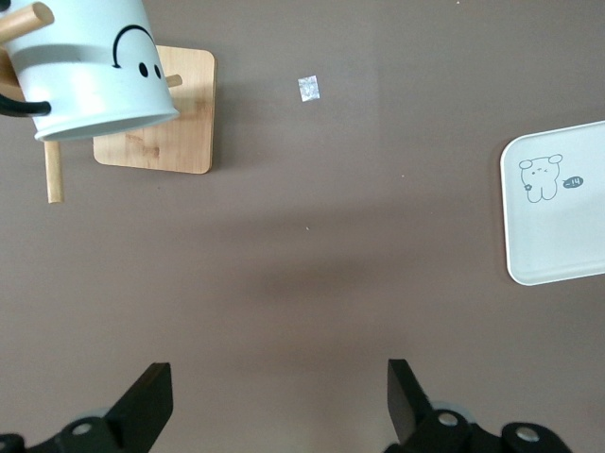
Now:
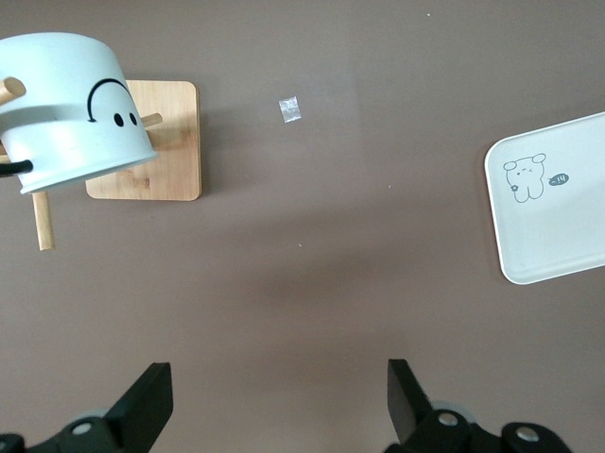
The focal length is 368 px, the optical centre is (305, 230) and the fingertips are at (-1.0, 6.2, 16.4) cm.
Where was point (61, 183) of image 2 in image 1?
[79, 129]
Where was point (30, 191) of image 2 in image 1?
[45, 136]
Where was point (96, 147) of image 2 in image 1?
[119, 95]
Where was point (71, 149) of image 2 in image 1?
[92, 94]
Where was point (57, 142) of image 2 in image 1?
[78, 84]
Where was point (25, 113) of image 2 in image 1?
[47, 50]
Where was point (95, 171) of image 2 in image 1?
[115, 120]
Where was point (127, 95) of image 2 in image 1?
[153, 46]
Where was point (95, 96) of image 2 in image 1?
[122, 41]
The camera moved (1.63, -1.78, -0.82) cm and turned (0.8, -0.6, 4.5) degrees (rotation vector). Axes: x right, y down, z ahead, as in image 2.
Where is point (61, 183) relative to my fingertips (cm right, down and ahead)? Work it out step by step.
Match in image 1: (79, 129)
Lens distortion: small
With the camera's turn undone = (79, 129) rotated by (-0.8, 0.6, -4.5) degrees = (78, 153)
Shift in y = 153 − 183 = -30 px
Pixels from centre = 153 − 230 = -77 px
Depth = (focal length × move down − pixels from centre × move ahead) / shift = (368 × (-1.78) − (-77) × (-0.82)) / (-30) = (-655.04 − 63.14) / (-30) = -718.18 / (-30) = 23.9 cm
Right of the camera ≈ -16.0 cm
Down from the camera ≈ -3.1 cm
From the fingertips = (right, down, depth) − fingertips = (-16.0, -3.1, 23.9) − (-1.0, 6.2, 16.4) = (-15.0, -9.3, 7.5) cm
Would the fingertips close on that exact spot? no
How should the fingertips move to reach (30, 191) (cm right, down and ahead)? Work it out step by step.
Match in image 1: (45, 136)
Lens distortion: small
With the camera's turn undone = (45, 136) rotated by (-0.8, 0.6, -4.5) degrees = (45, 162)
Shift in y = 162 − 191 = -29 px
Pixels from centre = 162 − 230 = -68 px
Depth = (focal length × move down − pixels from centre × move ahead) / shift = (368 × (-1.78) − (-68) × (-0.82)) / (-29) = (-655.04 − 55.76) / (-29) = -710.8 / (-29) = 24.5 cm
Right of the camera ≈ -18.5 cm
Down from the camera ≈ -2.7 cm
From the fingertips = (right, down, depth) − fingertips = (-18.5, -2.7, 24.5) − (-1.0, 6.2, 16.4) = (-17.5, -8.9, 8.1) cm
Would the fingertips close on that exact spot? no
